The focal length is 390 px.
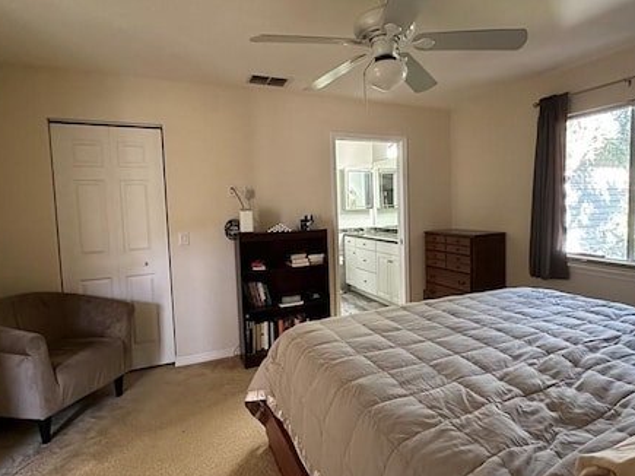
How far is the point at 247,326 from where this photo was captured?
3.63 metres

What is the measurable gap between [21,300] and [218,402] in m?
1.55

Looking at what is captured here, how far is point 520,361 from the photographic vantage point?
1.52 m

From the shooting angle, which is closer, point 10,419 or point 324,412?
point 324,412

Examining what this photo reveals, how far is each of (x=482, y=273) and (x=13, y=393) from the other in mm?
3735

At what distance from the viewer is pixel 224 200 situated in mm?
3748

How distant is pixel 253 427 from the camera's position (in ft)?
8.39

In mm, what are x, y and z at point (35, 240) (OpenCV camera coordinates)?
(-2156, 14, 3264)

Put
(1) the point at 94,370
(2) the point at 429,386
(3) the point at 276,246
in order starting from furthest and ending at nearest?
(3) the point at 276,246 > (1) the point at 94,370 > (2) the point at 429,386

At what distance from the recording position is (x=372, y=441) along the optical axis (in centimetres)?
117

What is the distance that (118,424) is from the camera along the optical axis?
8.83 ft

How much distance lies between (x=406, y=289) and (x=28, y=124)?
3830 millimetres

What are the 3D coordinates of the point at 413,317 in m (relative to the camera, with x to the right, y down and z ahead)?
(0.55, 0.44, 2.16)

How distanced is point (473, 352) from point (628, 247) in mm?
2231

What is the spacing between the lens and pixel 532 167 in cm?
358

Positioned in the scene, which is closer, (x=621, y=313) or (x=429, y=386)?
(x=429, y=386)

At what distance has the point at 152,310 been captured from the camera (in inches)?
142

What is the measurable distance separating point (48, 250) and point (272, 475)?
2.49 m

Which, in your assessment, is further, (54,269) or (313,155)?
(313,155)

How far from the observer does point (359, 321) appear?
210 centimetres

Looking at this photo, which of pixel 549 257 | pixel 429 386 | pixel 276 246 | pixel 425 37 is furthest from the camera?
pixel 276 246

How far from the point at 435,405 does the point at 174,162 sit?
3078 mm

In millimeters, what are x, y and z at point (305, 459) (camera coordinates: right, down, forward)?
(-38, 893, 1612)
